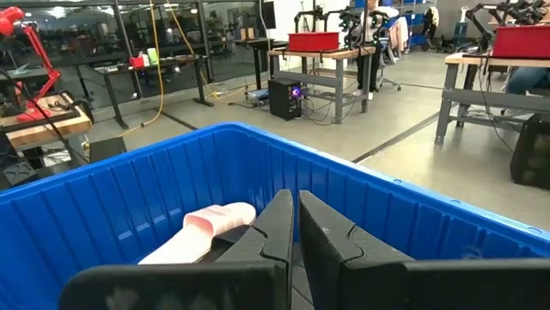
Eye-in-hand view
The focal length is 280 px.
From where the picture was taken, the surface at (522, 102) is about 229.5 centimetres away.
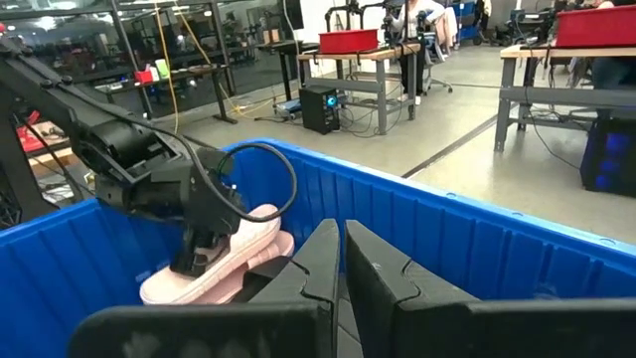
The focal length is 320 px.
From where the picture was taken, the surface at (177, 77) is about 411.6 centimetres away.
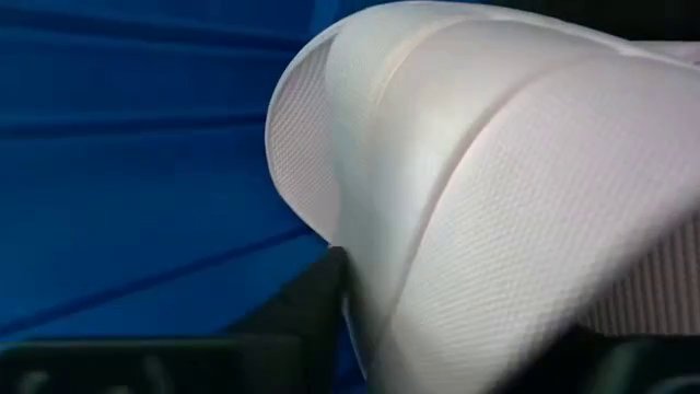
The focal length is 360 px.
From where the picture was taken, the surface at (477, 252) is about 6.3 centimetres away.
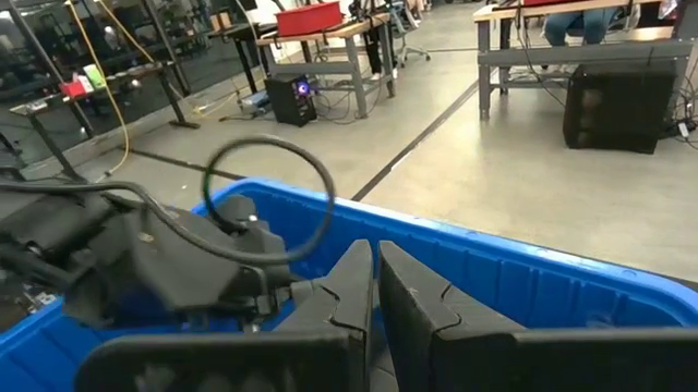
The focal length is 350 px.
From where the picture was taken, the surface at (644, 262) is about 158.5 centimetres away.
